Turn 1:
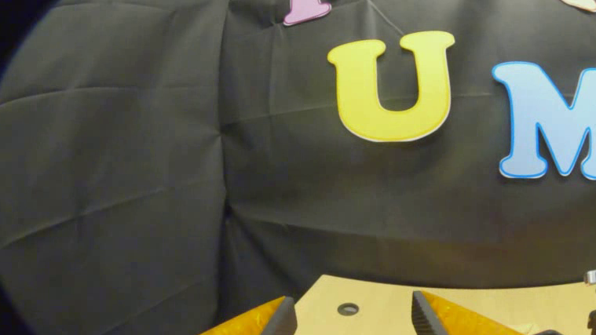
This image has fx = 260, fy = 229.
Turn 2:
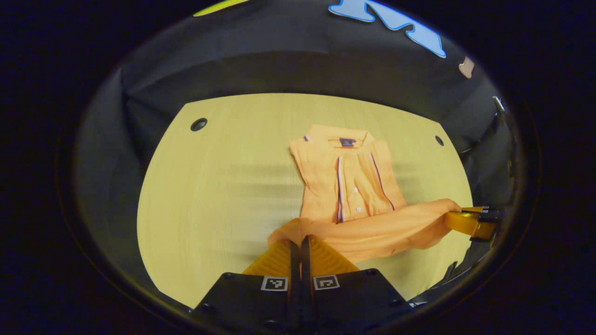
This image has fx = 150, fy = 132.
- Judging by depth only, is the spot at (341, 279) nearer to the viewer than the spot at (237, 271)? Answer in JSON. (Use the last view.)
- {"value": true}
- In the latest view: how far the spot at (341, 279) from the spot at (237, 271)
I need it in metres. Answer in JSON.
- {"value_m": 0.198}
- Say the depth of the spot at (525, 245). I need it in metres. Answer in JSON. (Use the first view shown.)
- {"value_m": 0.414}
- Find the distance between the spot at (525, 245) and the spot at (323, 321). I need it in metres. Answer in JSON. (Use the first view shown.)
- {"value_m": 0.589}
